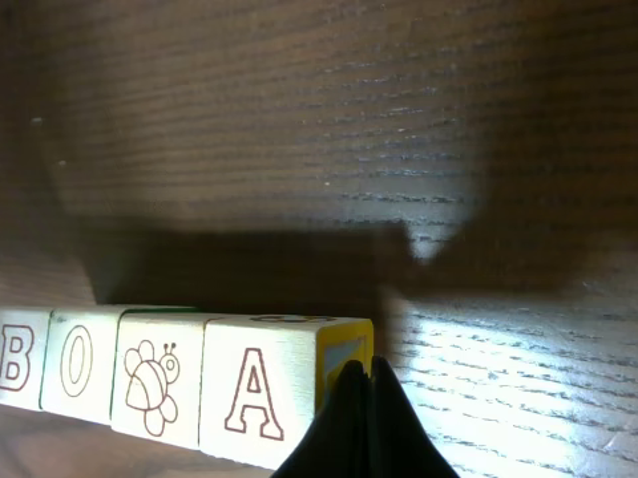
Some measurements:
The z-distance from the camera to the point at <28, 349> is 0.135 m.
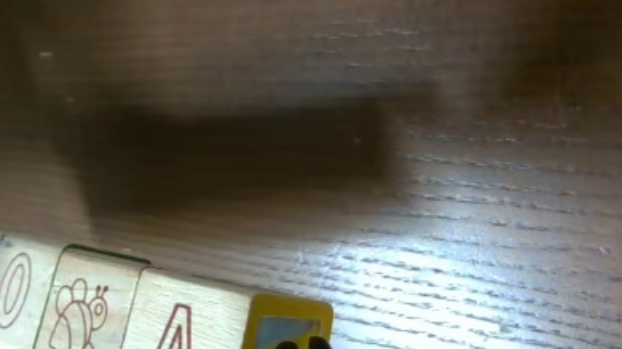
The z-distance from the camera to the point at <560, 179> is 0.125 m.
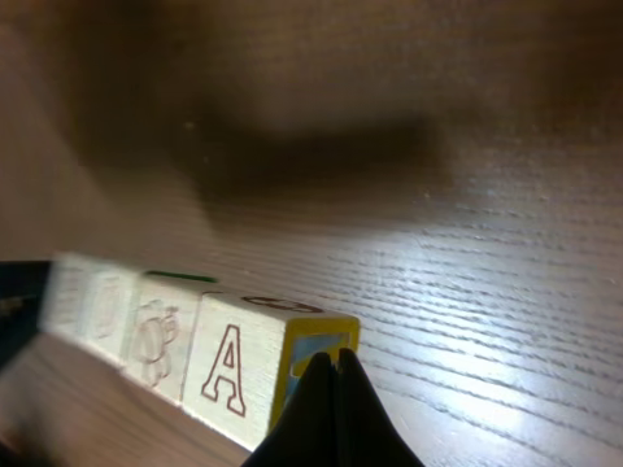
The z-distance from the camera to the point at <414, 38> is 0.141 m.
